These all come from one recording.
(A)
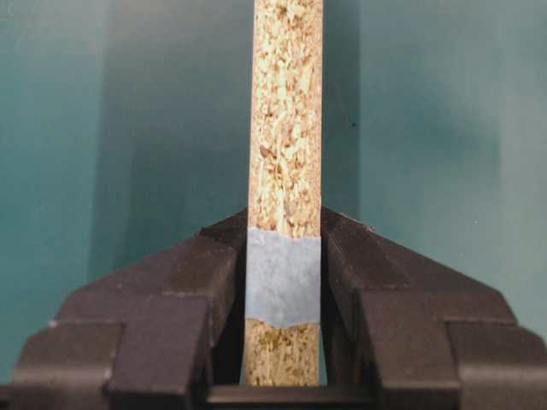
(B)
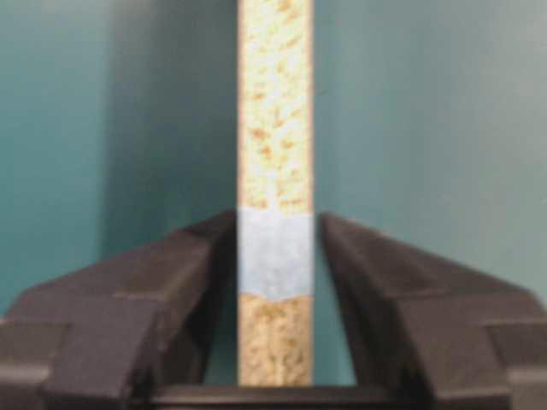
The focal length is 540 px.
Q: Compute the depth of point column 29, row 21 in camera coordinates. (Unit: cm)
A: 17.4 centimetres, roughly.
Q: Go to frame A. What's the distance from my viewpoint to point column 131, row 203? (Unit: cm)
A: I'd estimate 16.9 centimetres.
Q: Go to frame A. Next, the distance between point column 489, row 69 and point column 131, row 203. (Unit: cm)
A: Approximately 12.3 centimetres.
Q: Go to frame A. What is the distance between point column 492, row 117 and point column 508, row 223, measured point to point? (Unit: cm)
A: Estimated: 3.4 centimetres.
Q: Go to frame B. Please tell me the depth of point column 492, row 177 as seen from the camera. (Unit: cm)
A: I'd say 16.5 centimetres.
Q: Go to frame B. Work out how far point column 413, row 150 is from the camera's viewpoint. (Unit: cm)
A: It's roughly 16.7 centimetres from the lens.
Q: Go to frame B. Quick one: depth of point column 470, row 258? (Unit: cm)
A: Close to 16.7 centimetres.
